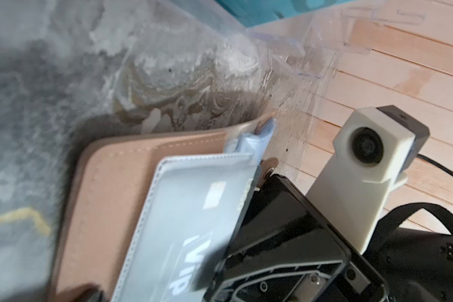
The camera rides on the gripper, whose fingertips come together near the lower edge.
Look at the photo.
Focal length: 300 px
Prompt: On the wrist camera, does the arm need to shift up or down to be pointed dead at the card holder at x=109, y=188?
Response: up

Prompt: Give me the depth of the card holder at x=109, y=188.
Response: 82 millimeters

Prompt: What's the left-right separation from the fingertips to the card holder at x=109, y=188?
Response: left 39 millimeters

